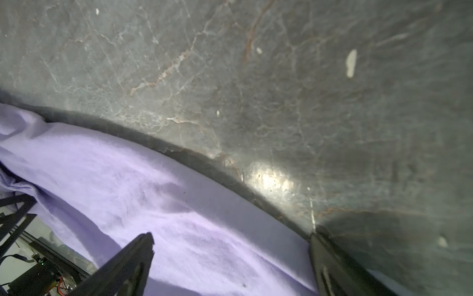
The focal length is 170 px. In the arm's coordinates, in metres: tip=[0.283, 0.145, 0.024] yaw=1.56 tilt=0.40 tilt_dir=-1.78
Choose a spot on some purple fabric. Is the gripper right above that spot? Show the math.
Purple fabric: at (110, 191)
Going straight down, the gripper lands at: (243, 217)
Gap right in the image ≈ -0.127 m
Gap up in the image ≈ -0.011 m (measured parallel to the ground, though from here the point appears above the landing spot)
Image right, in the arm's axes = (cos(yaw), sin(yaw)) = (cos(1.56), sin(1.56)) = (0.011, 1.000)
Image up, in the arm's axes = (-sin(yaw), cos(yaw)) = (-1.000, 0.011)
Move = gap right × image right + gap up × image up = -0.127 × (0.011, 1.000) + (-0.011) × (-1.000, 0.011) = (0.010, -0.127) m
New position = tip + move = (0.283, 0.145) + (0.010, -0.127) = (0.293, 0.018) m
Distance to move = √(0.010² + (-0.127)²) = 0.127 m
Lined up (within 0.02 m)? 0.127 ≥ 0.02, so no
